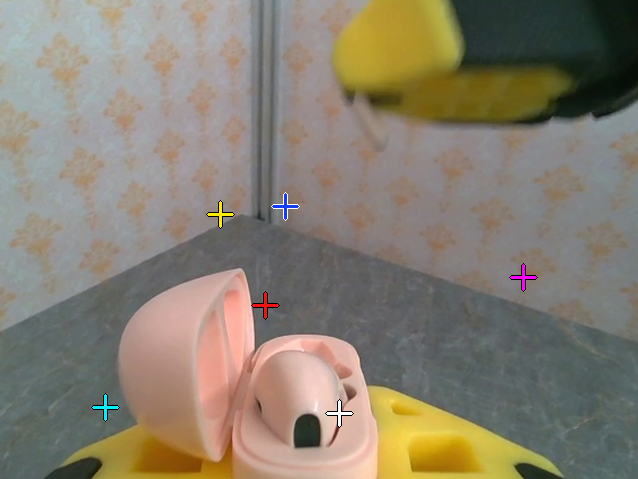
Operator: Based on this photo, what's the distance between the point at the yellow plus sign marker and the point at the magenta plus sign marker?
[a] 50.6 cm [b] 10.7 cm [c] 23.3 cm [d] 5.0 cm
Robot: a
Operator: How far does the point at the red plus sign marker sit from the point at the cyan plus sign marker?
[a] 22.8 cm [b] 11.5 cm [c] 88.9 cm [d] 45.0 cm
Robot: a
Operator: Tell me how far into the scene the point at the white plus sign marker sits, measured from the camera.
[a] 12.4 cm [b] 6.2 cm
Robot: b
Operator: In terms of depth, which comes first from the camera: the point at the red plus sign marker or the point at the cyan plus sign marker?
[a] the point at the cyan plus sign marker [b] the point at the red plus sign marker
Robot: a
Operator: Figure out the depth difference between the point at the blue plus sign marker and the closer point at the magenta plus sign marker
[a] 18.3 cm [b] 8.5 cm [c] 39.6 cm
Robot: a
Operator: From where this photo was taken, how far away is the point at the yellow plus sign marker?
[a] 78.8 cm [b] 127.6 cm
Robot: a
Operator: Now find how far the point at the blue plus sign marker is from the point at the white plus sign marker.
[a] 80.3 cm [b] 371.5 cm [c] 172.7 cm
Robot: a
